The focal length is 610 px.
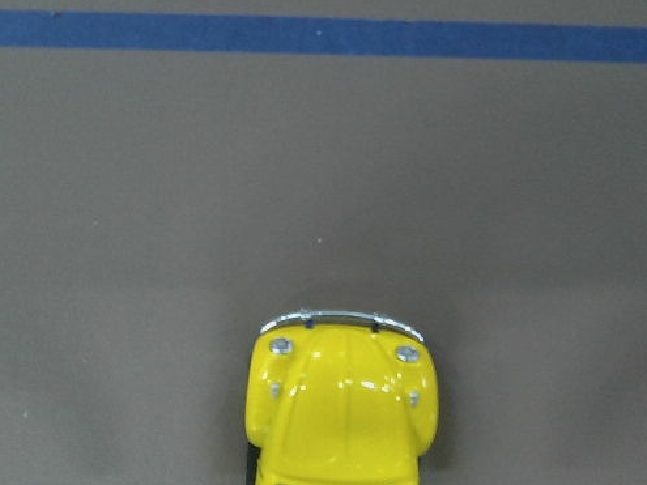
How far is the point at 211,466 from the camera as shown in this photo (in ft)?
0.56

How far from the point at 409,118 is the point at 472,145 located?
0.063ft

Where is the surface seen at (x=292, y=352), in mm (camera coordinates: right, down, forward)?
(-8, 27, 150)

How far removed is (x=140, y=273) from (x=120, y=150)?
35 millimetres

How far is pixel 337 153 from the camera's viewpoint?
17.0 centimetres

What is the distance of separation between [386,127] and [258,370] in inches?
2.96

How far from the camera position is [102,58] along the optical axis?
164 mm

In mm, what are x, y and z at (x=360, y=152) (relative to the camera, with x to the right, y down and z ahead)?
(10, -25, 170)

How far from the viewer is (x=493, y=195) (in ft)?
0.57

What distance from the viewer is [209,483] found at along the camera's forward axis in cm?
16.9

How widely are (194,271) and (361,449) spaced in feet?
0.21

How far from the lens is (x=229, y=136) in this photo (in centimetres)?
16.8

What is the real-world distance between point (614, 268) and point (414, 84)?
77 mm

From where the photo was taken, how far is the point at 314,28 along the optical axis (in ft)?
0.55

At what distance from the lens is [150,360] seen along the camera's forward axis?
0.17 meters

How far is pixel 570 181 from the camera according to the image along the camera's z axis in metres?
0.17

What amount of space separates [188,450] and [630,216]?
0.462 ft

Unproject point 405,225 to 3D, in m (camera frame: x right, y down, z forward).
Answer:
(0.023, -0.005, 0.172)
